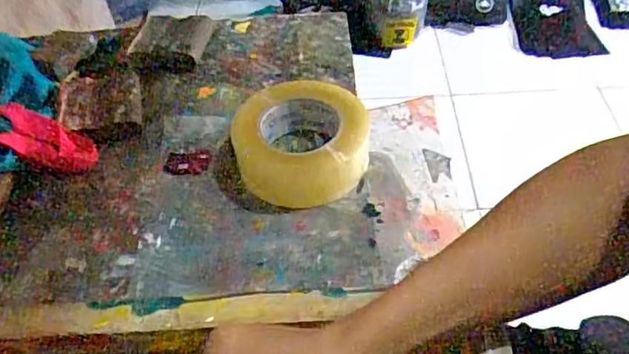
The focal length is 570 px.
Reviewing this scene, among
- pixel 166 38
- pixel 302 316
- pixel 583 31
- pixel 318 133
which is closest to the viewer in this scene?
pixel 302 316

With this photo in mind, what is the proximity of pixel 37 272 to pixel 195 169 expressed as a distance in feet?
0.56

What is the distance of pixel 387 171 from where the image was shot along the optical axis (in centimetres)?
55.6

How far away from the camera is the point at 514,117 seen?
1552mm

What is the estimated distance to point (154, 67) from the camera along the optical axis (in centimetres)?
67.1

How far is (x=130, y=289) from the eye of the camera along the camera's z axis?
0.49 meters

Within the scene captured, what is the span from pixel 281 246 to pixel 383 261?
0.09m

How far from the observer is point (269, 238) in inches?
20.14

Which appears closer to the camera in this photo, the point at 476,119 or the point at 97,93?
the point at 97,93

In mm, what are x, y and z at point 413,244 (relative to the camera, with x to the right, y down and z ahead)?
(86, 58, 503)

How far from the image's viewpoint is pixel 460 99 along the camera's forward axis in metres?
1.51

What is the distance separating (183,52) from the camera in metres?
0.69

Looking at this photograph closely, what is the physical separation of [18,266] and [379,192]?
33.0 centimetres

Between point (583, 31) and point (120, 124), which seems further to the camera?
point (583, 31)

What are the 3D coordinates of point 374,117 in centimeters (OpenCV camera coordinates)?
(6.3, -6.2, 59.3)

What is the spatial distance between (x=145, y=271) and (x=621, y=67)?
154.4 cm

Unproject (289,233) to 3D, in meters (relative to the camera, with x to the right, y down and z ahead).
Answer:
(-0.023, 0.050, 0.516)

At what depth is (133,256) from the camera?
1.684 feet

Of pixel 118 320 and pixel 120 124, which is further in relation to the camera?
pixel 120 124

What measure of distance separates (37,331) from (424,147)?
0.38 m

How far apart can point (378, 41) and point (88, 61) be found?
1.07 meters

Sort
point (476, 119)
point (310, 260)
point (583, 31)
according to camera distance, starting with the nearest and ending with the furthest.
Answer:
point (310, 260) → point (476, 119) → point (583, 31)

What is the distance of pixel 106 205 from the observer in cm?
55.0
